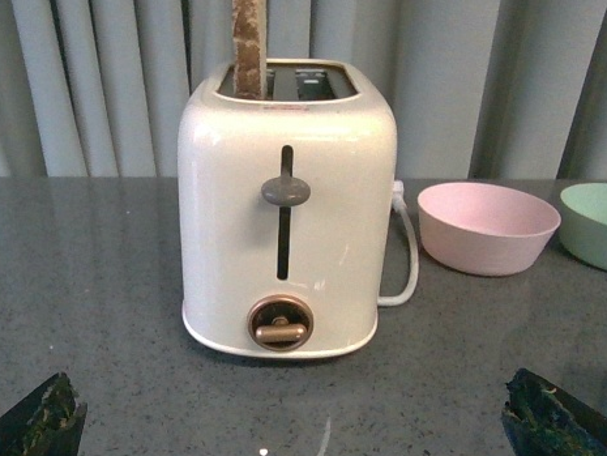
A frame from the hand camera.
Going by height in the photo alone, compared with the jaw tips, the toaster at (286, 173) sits higher.
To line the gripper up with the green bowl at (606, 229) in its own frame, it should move 29.7 cm to the right and 11.6 cm down.
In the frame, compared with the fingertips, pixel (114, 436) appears lower.
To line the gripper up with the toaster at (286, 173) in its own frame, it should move 1.7 cm to the right and 2.2 cm down.
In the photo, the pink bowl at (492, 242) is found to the right of the gripper.
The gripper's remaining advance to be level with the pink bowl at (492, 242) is 29.0 cm.
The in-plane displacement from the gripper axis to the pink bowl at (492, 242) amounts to 19.6 cm to the right and 11.9 cm down.
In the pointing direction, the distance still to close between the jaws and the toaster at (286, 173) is 17.9 cm.
